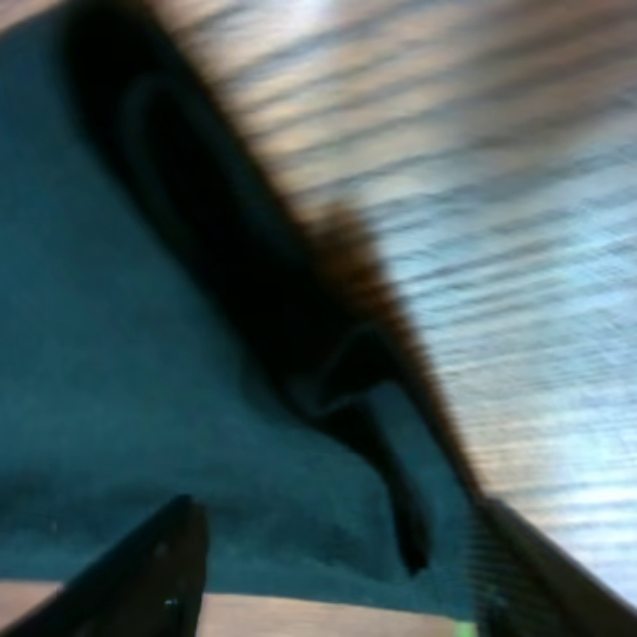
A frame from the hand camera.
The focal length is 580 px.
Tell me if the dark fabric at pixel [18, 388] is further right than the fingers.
No
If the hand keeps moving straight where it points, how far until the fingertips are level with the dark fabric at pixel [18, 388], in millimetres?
~64 mm
